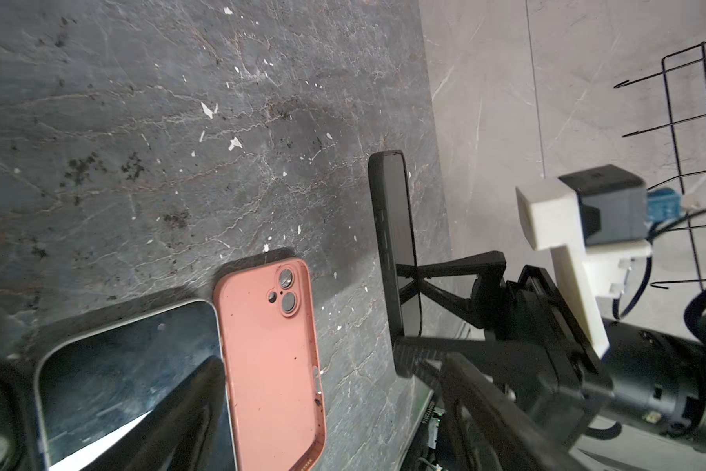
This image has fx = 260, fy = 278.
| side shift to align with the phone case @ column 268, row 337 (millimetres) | left by 46 |
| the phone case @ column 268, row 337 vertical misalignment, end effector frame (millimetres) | down by 62 |
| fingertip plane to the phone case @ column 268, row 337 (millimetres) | 70 |
